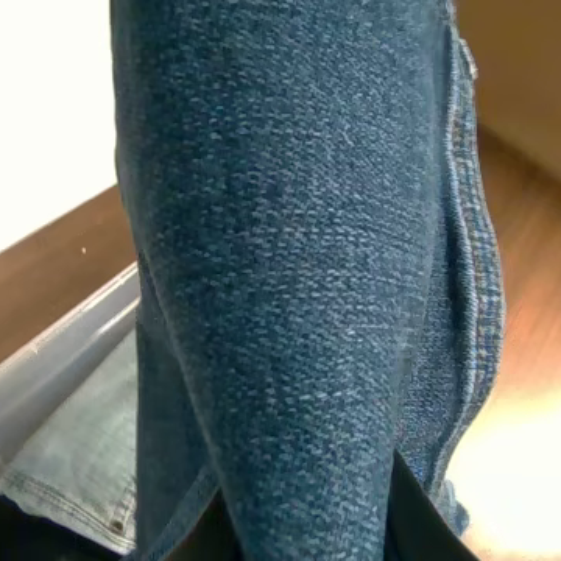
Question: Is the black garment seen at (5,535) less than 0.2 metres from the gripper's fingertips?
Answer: no

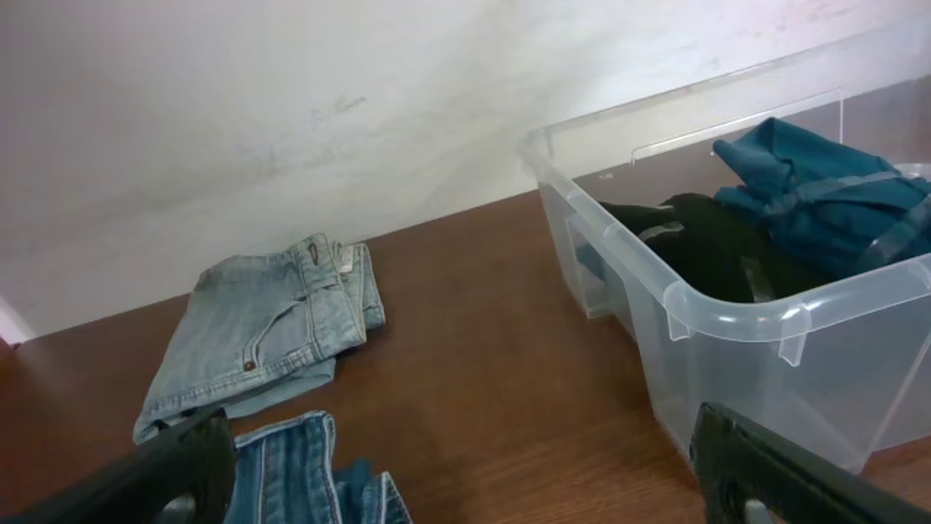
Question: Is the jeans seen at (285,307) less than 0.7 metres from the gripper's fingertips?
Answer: yes

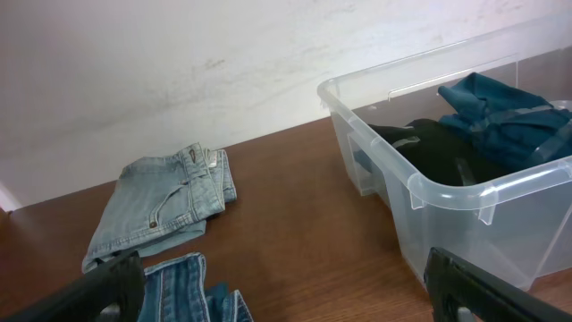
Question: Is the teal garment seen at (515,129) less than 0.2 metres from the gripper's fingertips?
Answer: no

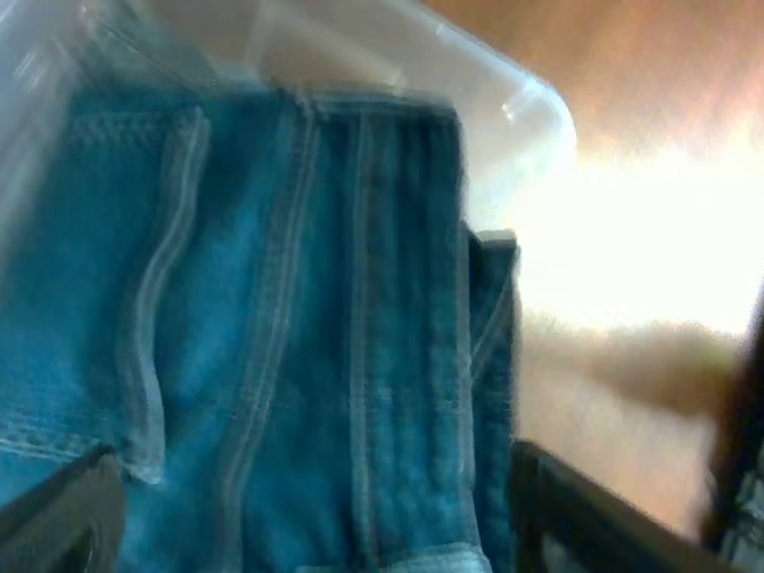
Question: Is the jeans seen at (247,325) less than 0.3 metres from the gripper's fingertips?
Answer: yes

